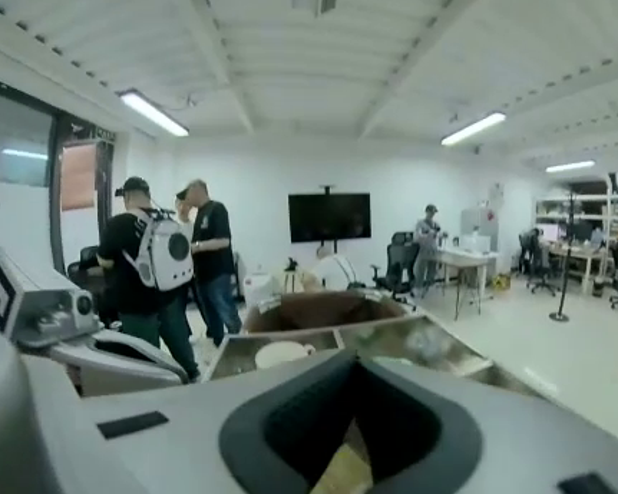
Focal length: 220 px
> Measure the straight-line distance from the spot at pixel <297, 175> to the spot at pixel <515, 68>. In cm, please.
~307.8 cm
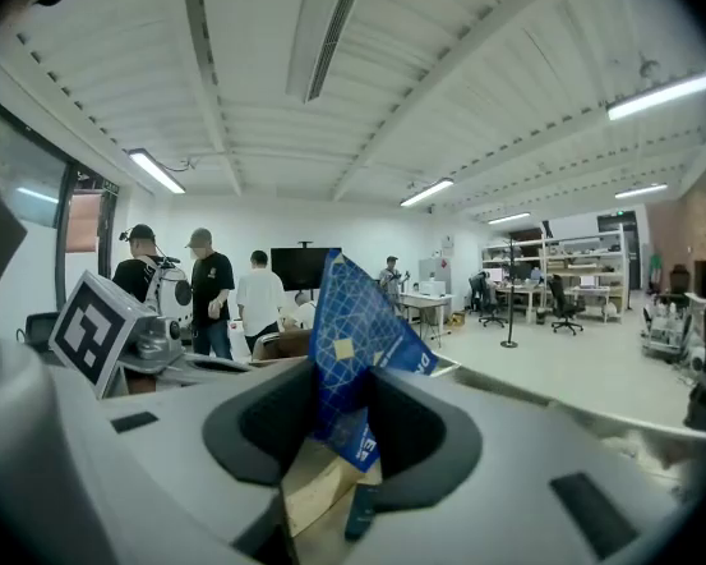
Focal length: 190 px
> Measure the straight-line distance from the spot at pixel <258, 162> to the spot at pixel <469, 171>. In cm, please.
~318.3 cm
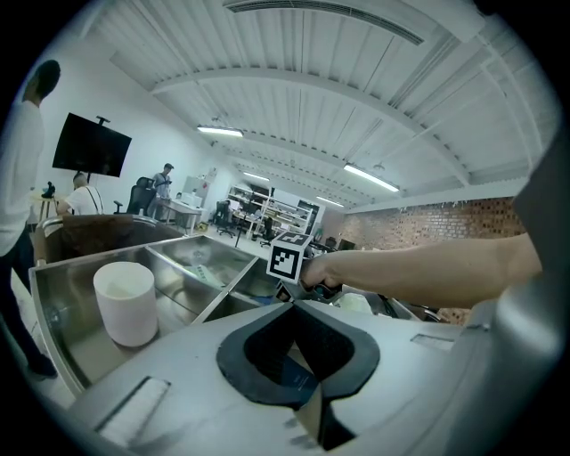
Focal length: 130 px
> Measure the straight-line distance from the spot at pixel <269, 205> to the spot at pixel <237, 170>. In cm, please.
~174.6 cm
